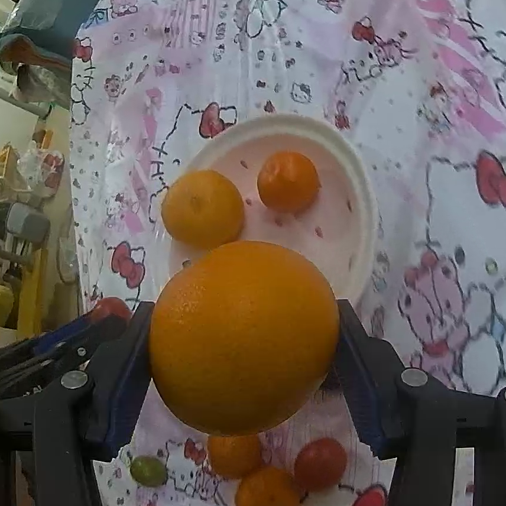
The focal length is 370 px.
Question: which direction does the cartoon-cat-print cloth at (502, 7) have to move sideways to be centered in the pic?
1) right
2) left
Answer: 2

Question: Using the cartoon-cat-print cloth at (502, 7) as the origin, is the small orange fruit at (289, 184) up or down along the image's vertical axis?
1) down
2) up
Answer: 1

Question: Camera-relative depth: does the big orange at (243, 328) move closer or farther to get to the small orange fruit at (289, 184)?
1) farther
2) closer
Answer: 1

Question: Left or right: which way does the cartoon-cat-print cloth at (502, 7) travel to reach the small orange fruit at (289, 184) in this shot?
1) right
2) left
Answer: 2

